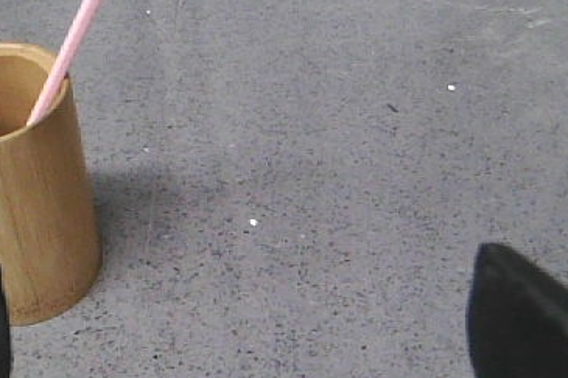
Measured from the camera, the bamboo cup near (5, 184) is 34.8 cm away.
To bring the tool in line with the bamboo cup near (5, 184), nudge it left.
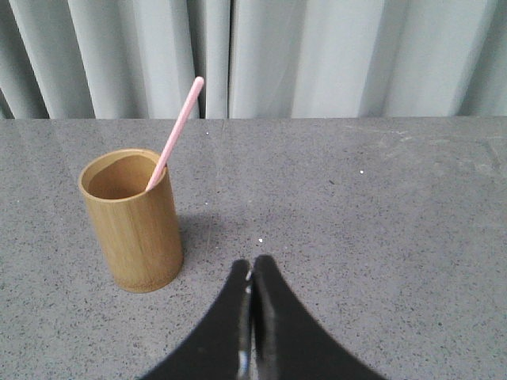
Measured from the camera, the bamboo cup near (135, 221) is 34.8 cm away.
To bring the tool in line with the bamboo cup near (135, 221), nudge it left.
